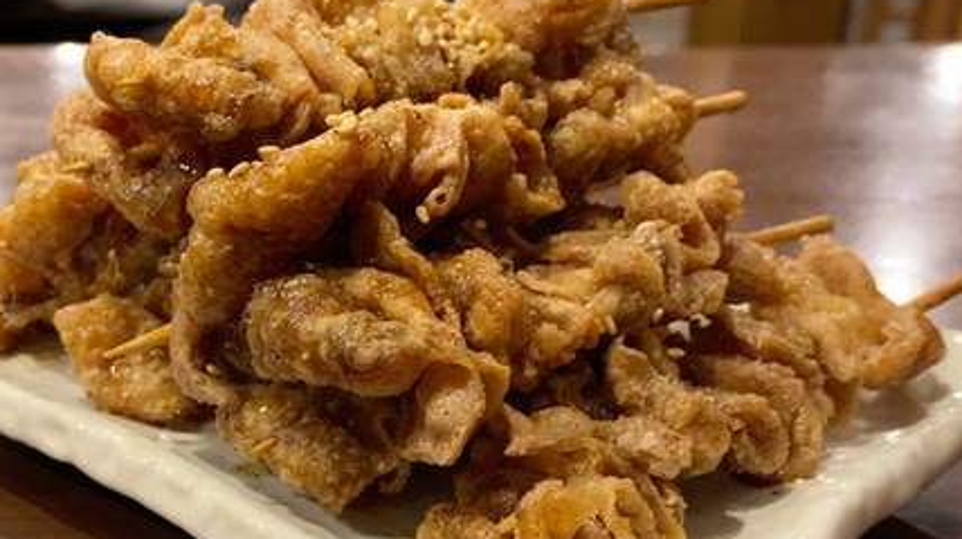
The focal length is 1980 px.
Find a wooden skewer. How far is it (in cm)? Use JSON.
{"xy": [792, 230], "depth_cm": 38.5}
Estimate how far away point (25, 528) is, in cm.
37.7
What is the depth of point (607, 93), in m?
0.378
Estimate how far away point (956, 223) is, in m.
0.468
